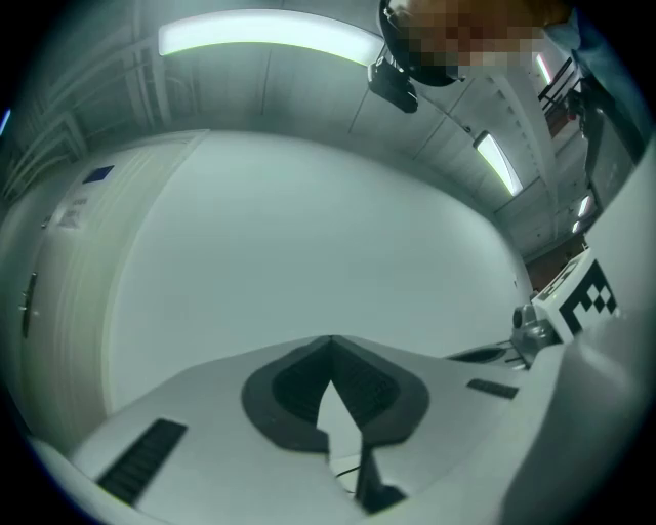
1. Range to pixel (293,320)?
14.6 inches
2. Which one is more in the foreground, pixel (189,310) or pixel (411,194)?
pixel (189,310)
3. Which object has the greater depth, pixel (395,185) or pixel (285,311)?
pixel (395,185)
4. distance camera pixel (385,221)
25.9 inches
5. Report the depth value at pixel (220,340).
11.3 inches
